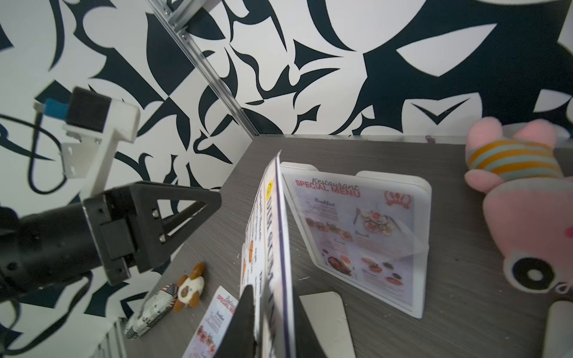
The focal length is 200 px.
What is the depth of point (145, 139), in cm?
58.9
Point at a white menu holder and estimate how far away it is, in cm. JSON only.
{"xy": [363, 215], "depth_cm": 21.6}
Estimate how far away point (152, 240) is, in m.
0.167
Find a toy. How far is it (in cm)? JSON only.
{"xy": [192, 284], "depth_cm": 47.9}
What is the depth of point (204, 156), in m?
0.723
